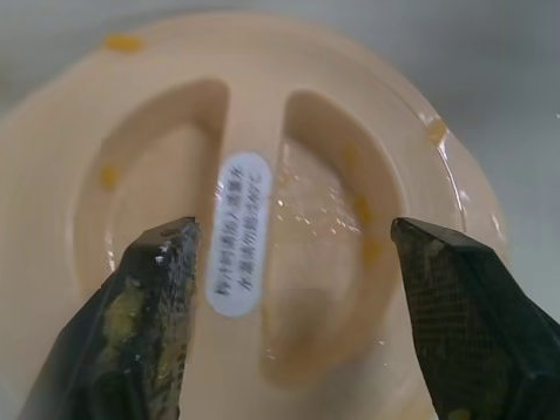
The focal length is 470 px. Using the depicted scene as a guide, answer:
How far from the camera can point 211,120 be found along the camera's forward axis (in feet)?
0.40

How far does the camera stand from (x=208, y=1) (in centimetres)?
15.7

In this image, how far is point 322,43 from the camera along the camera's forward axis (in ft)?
0.43

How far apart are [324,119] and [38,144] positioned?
0.07 metres

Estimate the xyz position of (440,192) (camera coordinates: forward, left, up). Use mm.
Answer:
(122, -41, 4)

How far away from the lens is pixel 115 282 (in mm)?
76

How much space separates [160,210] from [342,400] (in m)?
0.06

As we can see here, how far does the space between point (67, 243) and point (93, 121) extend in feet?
0.10

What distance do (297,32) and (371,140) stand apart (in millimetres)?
38

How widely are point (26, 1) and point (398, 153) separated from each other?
132 millimetres

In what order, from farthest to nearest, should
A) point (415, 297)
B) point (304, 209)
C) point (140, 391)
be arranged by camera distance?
point (304, 209)
point (415, 297)
point (140, 391)

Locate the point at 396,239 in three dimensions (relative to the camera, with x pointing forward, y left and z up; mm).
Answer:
(114, -28, -7)

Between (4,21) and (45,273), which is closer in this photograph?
(45,273)

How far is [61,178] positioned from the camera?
0.363ft

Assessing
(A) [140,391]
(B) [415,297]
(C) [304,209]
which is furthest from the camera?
(C) [304,209]

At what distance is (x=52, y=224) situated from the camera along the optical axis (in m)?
0.11

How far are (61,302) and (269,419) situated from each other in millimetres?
52

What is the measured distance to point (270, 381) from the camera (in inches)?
3.96

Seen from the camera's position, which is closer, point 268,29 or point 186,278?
point 186,278

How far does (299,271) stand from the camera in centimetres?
11.8

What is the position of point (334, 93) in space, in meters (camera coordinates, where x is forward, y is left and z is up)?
(0.124, -0.014, 0.031)

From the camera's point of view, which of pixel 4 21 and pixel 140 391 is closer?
pixel 140 391

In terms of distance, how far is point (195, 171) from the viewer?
0.12 meters
